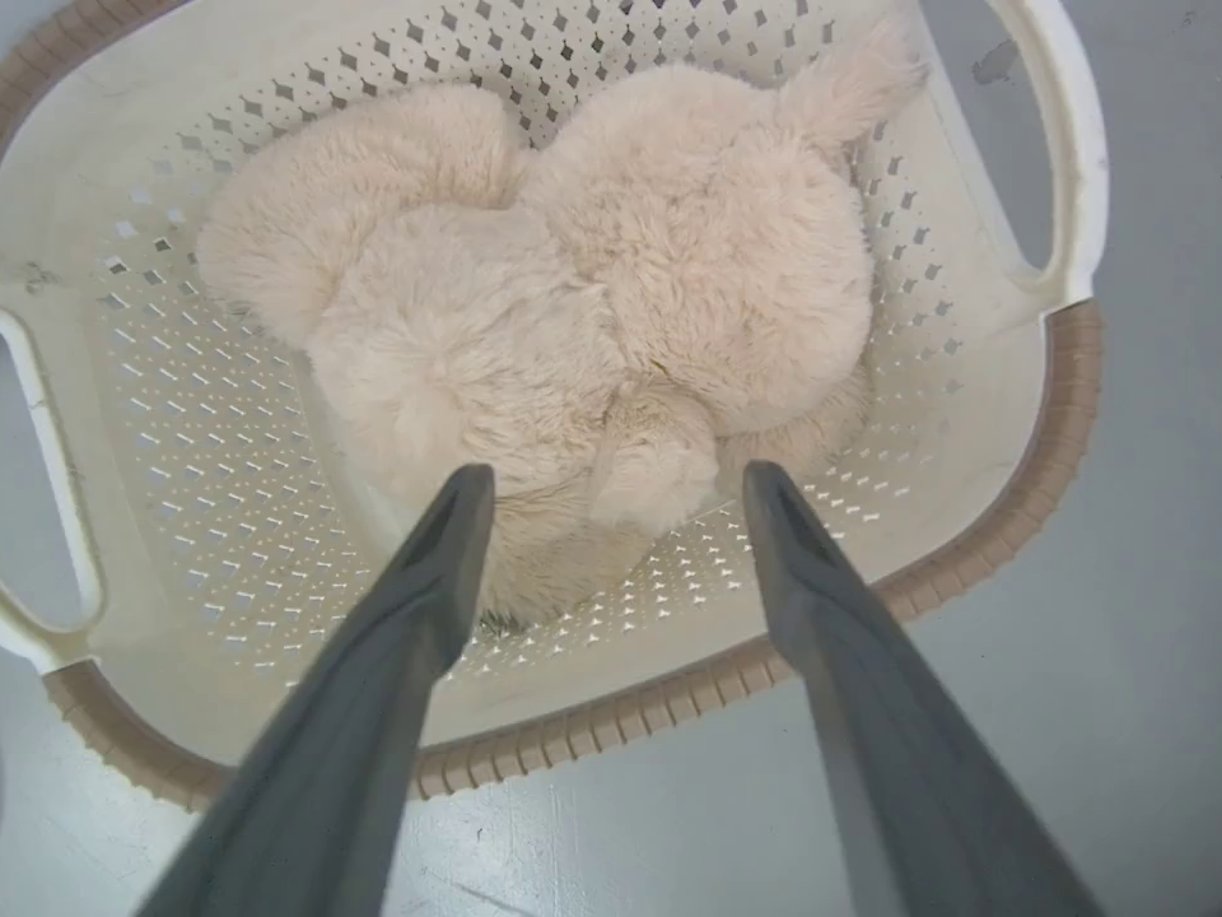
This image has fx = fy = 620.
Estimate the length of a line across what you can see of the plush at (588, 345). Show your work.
True size ≈ 16.5 cm
Edges: (557, 131), (622, 575)
Size in the image = sqrt((622 - 557)^2 + (575 - 131)^2) = 449 px
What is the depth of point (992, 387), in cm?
18.3
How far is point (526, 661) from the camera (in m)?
0.202
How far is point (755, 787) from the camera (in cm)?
31.5
